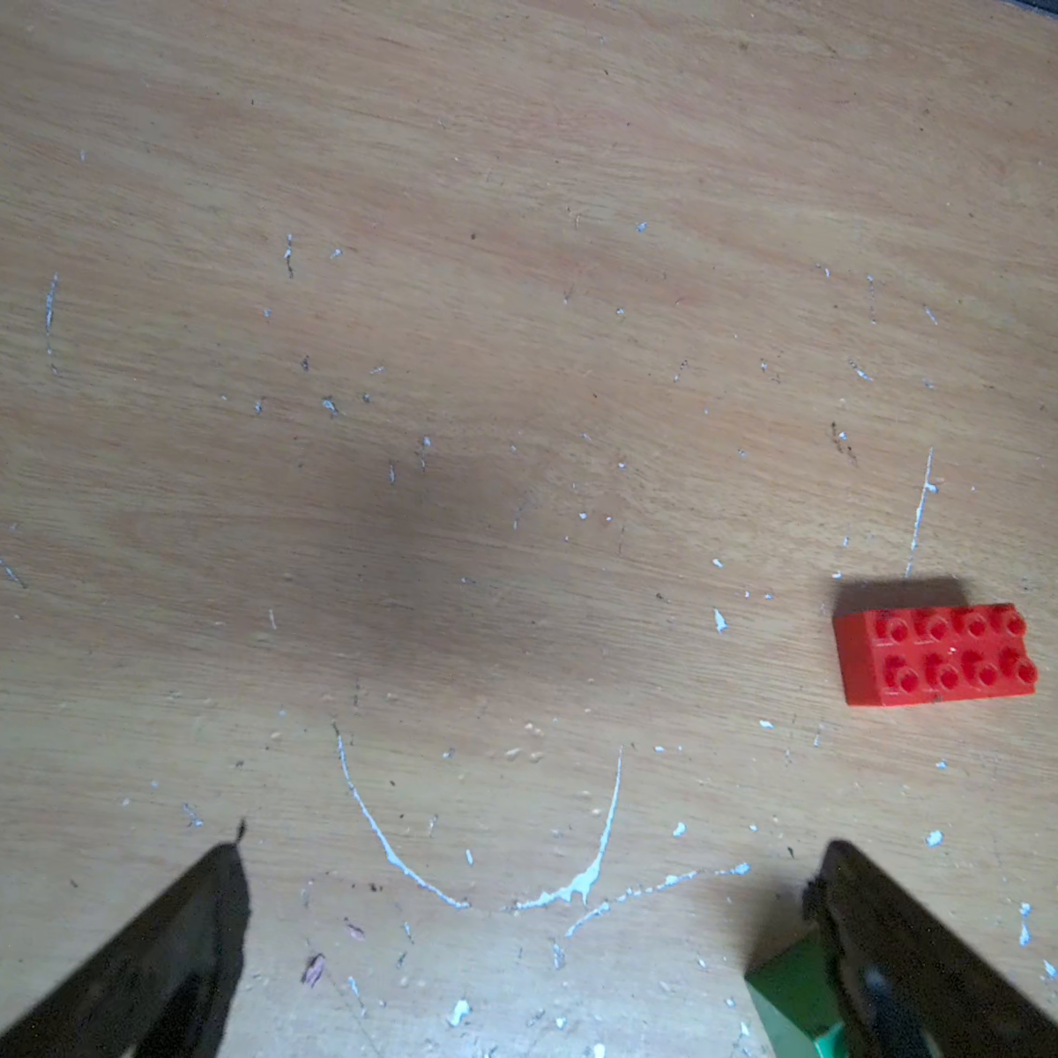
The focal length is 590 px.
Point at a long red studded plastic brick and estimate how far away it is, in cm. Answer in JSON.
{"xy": [912, 655], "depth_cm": 21.7}
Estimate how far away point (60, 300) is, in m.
0.216
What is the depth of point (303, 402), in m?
0.221
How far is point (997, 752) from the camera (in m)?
0.232
